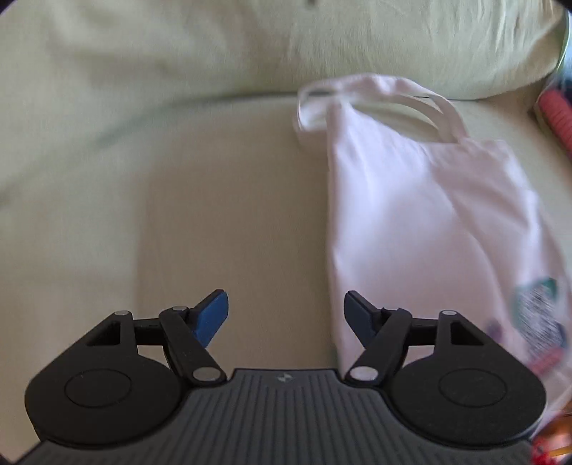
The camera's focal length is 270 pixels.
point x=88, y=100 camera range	9.6 in
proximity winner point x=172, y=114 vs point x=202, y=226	point x=202, y=226
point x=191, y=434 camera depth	1.5 in
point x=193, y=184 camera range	10.1 in
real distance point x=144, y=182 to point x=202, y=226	3.9 in
